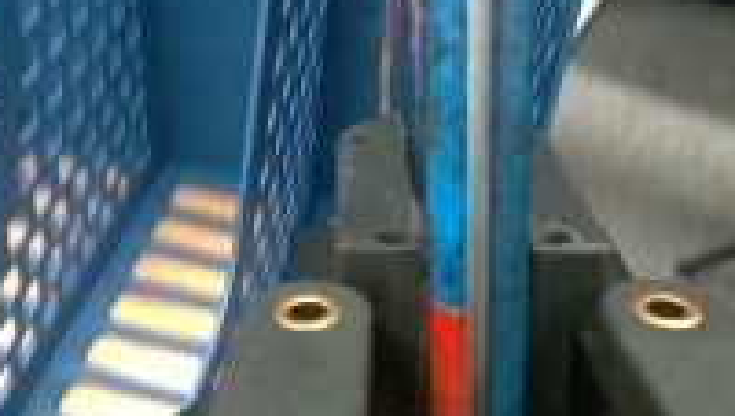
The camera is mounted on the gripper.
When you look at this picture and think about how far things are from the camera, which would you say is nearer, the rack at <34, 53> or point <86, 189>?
That's the rack at <34, 53>.
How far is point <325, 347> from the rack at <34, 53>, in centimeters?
Estimated: 24.9 centimeters.
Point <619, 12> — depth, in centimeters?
It's roughly 184.6 centimeters from the lens.
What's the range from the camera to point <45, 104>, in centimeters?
Around 29.4 centimeters.
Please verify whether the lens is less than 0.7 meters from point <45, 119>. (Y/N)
Y
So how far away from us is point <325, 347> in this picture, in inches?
It's roughly 2.7 inches from the lens.
